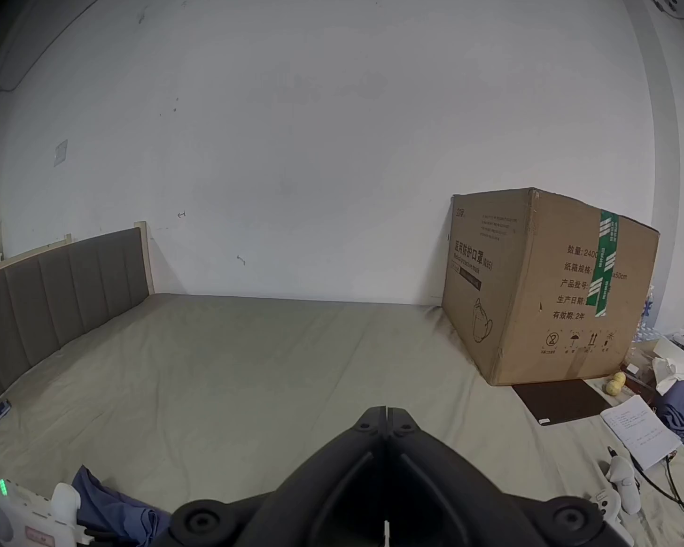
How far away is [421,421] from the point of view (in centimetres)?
46.4

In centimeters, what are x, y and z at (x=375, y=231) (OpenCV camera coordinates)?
(13.7, -17.8, 111.8)

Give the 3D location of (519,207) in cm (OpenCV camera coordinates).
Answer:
(39.3, -15.9, 50.3)

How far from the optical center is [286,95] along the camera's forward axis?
3.304 ft

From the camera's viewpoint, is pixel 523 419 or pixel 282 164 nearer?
pixel 523 419

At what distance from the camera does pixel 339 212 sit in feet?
3.65

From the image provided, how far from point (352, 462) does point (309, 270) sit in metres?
1.13

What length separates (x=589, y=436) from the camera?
324 mm

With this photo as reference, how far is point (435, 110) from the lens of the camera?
96.0 cm

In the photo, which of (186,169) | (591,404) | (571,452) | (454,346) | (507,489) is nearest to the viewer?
(507,489)

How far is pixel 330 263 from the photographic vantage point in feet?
3.83

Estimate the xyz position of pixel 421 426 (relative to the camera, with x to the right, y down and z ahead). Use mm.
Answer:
(149, 301, 451)

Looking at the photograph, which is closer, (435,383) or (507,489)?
(507,489)

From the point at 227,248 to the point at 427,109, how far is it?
1070mm

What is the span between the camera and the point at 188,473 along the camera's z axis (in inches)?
12.69

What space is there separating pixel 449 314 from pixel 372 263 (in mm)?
391

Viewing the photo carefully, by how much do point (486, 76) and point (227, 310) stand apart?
1518 millimetres

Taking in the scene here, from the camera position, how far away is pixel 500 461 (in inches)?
13.21

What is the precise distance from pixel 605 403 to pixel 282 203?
134.8 cm

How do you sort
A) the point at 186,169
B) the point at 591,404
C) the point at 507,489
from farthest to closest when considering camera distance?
1. the point at 186,169
2. the point at 591,404
3. the point at 507,489

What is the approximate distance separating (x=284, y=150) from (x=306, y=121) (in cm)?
15.1

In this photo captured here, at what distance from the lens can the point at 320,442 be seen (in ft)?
1.38
